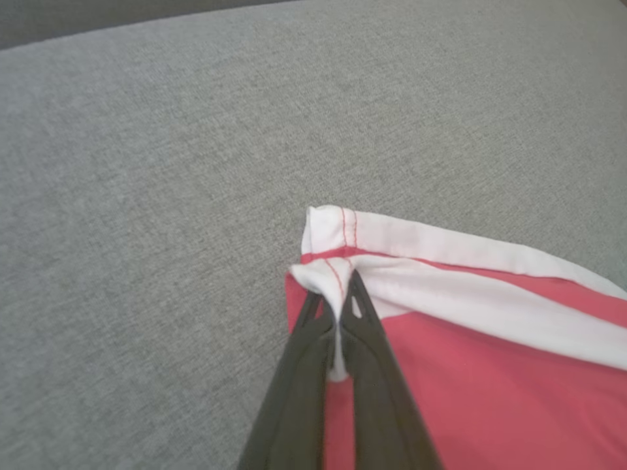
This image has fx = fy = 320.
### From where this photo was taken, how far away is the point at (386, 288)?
12.3 cm

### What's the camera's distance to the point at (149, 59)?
13.2 cm

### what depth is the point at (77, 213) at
10.5 cm

